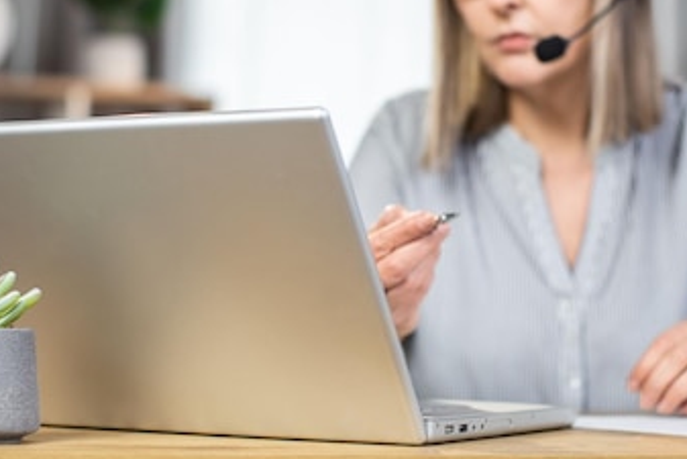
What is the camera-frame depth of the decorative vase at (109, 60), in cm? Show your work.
Opposite edges: (80, 59), (147, 59)
Real size across the line of sight ≈ 19.3 cm
Size in pixels = 147 − 80 = 67 px
Focal length ≈ 1610 px
Distance = focal length × real size ÷ size in pixels = 1610 × 19.3 ÷ 67 = 463.8 cm
